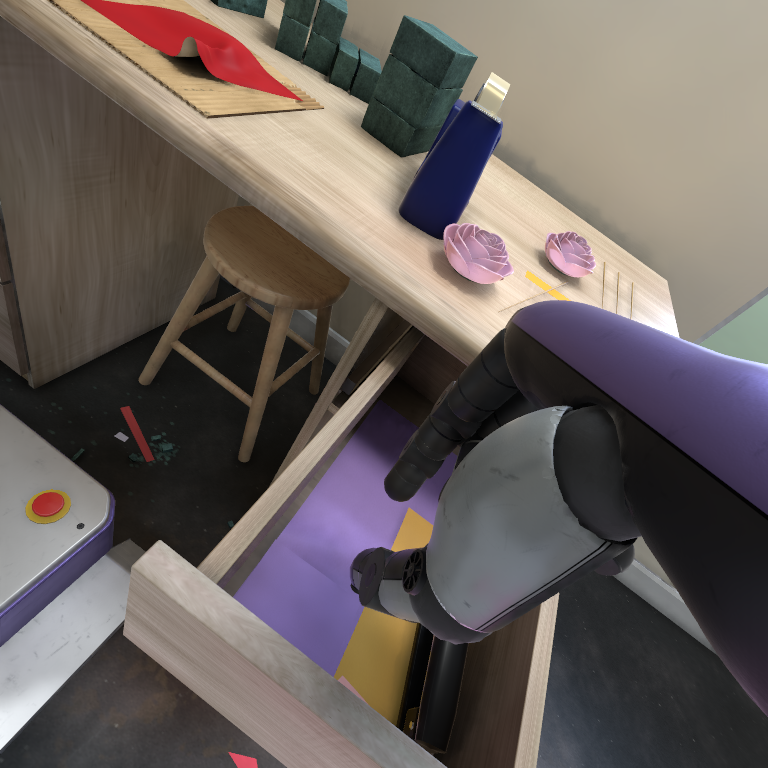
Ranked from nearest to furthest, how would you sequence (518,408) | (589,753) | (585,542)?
(585,542), (518,408), (589,753)

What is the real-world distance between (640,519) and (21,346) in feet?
3.434

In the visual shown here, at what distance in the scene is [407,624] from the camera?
352 mm

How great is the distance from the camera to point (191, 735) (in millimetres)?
691

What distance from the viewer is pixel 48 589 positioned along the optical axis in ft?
1.807

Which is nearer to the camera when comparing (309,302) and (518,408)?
(518,408)

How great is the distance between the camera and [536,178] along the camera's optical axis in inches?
34.52

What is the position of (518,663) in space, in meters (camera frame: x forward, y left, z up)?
(0.288, -0.091, -0.188)

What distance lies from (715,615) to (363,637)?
0.991ft

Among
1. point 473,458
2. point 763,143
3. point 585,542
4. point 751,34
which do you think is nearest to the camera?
point 585,542

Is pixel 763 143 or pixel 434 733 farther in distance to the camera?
pixel 763 143

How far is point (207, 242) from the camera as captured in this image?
770 millimetres

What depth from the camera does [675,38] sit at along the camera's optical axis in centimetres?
69.2

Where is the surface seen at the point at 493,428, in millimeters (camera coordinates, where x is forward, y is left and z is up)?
(261, -67, -27)

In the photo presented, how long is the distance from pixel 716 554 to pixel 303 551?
315 millimetres

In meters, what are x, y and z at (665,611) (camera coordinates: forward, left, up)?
(1.313, -0.863, -0.697)

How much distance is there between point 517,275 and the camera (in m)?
0.504

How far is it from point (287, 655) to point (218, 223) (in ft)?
2.603

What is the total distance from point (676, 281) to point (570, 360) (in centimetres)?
91.7

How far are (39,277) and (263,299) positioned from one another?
392 mm

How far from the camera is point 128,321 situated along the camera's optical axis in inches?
40.86

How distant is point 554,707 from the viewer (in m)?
0.985

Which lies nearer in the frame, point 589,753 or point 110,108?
point 110,108
